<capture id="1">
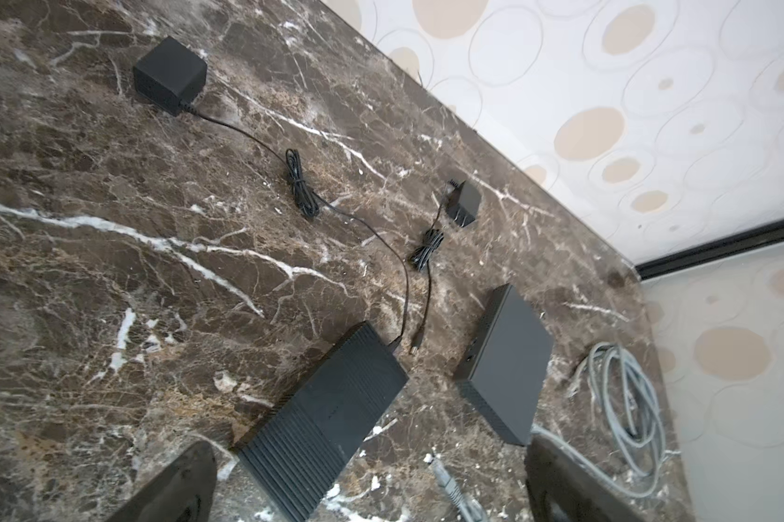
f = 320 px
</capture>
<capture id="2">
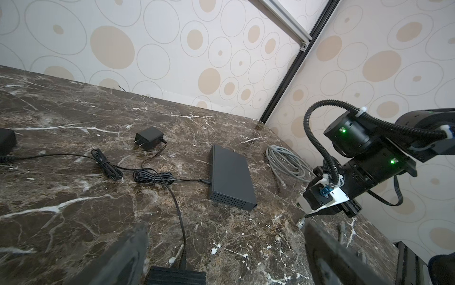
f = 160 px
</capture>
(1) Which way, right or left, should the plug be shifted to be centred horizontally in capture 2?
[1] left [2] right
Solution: [2]
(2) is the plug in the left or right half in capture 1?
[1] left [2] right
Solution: [1]
